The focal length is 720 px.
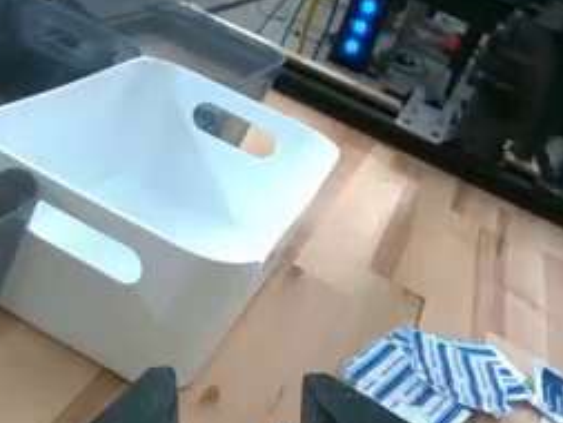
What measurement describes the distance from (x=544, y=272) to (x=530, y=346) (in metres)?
0.149

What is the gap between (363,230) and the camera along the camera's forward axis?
57.9 cm

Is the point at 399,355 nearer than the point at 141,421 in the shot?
No

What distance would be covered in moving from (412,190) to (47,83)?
1.180ft

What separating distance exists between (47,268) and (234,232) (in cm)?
18.8

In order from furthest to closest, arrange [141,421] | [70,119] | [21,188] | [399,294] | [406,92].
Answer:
[406,92] → [399,294] → [70,119] → [21,188] → [141,421]

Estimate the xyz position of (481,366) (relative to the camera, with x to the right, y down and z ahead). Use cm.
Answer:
(12.0, 9.5, 45.0)

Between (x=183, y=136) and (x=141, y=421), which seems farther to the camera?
(x=183, y=136)

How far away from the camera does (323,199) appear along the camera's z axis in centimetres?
60.7

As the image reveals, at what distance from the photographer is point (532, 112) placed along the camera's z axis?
0.437 meters

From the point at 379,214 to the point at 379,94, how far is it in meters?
0.299

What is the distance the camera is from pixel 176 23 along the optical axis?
60.2cm

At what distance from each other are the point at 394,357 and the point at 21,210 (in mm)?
241

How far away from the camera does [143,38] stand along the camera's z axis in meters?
0.601

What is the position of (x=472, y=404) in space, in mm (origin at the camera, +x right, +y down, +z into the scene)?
(105, 107, 409)

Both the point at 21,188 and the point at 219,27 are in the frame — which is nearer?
the point at 21,188

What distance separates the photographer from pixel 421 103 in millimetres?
895

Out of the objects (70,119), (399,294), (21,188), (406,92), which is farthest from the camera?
(406,92)

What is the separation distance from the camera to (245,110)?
0.454 metres

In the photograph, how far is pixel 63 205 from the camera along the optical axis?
27.4 centimetres

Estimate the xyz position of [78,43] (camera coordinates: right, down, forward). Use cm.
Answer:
(-14.1, -11.7, 49.8)

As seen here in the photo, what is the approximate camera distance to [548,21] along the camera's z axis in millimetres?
418
